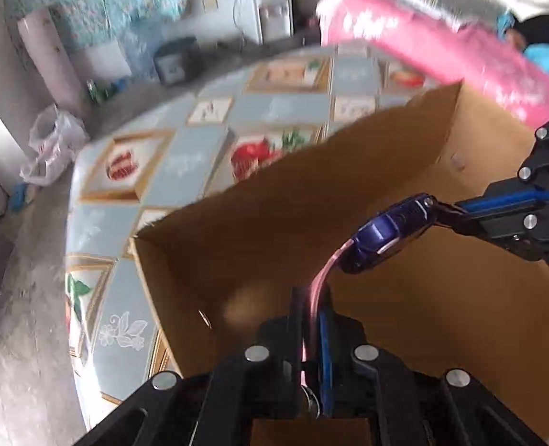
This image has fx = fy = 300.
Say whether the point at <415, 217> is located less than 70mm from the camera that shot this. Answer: no
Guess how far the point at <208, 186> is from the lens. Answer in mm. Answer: 326mm
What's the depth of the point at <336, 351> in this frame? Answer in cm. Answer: 8.0cm
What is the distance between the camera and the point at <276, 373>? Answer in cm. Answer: 7.5cm
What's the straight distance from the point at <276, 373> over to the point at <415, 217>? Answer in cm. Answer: 9.5cm
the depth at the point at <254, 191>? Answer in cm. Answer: 19.9cm
